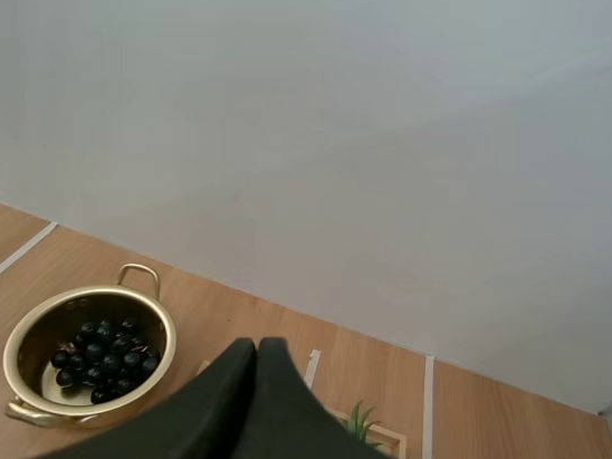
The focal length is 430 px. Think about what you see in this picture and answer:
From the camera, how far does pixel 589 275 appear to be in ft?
1.621

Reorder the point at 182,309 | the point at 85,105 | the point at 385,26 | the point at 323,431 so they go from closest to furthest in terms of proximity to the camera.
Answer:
the point at 323,431, the point at 385,26, the point at 85,105, the point at 182,309

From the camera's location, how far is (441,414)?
56.2 centimetres

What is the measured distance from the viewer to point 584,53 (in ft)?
1.223

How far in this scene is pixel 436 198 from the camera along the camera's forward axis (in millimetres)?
486

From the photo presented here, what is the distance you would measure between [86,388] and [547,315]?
0.560 meters

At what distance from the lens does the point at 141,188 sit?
0.589 m

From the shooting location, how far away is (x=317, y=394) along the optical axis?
54.8 centimetres

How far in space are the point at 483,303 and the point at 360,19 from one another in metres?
0.373

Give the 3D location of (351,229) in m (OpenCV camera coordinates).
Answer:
(0.056, 0.000, 0.540)

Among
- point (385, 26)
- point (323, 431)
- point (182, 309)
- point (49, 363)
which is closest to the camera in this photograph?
point (323, 431)

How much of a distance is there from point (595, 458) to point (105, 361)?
628mm

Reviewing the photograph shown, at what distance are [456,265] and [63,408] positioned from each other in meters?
0.450

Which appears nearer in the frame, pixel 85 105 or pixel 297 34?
pixel 297 34

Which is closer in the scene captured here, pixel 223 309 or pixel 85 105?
pixel 85 105

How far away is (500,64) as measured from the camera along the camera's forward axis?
1.294 feet

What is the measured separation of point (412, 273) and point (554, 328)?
0.197 m

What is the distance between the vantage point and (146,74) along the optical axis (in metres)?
0.489

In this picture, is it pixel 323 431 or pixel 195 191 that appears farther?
pixel 195 191

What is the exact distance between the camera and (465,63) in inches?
15.79

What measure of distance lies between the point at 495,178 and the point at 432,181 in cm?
6.4

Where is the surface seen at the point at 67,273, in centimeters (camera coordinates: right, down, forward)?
(-33.8, 6.2, 61.1)

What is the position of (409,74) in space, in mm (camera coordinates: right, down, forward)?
(100, -150, 419)
